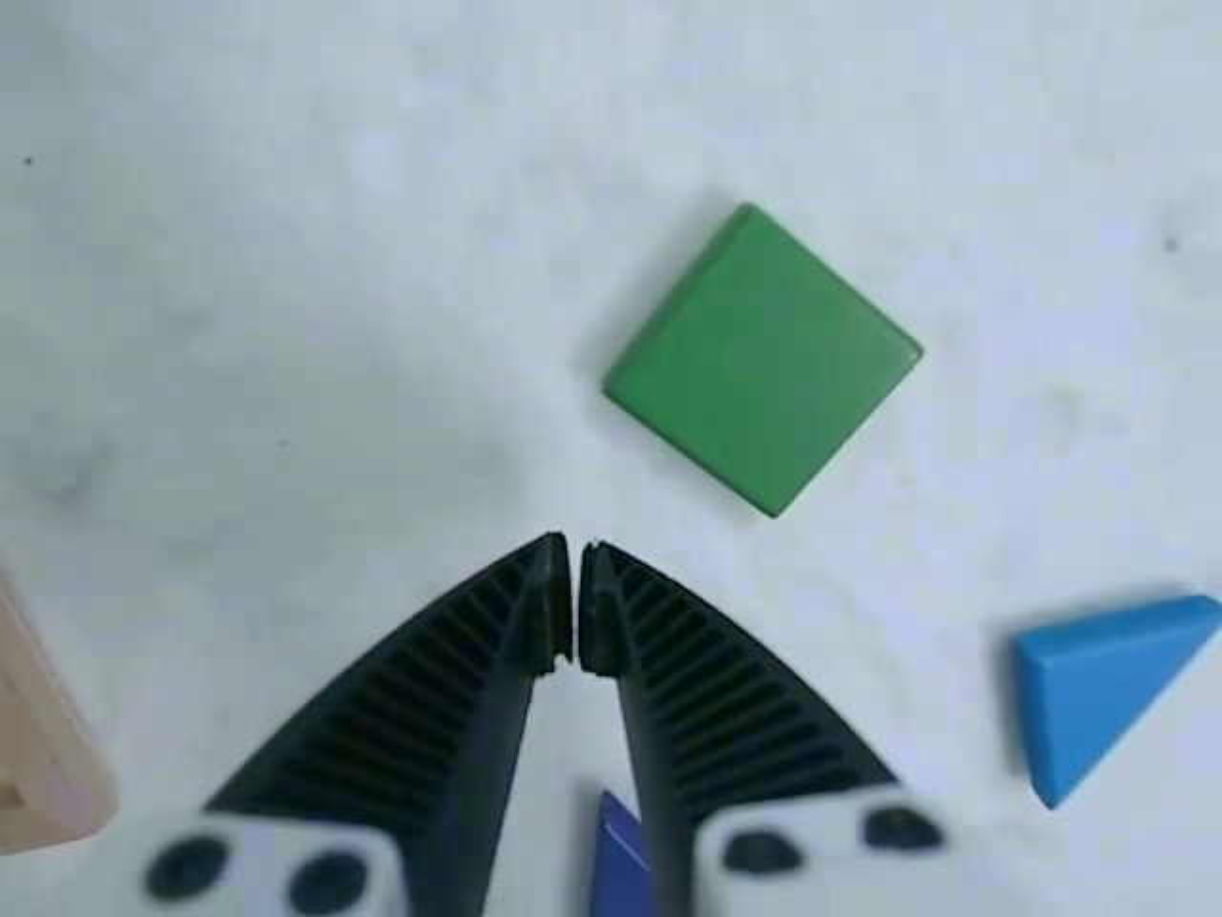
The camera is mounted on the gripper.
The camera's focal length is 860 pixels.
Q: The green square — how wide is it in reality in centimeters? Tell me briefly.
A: Probably around 3.7 centimetres.
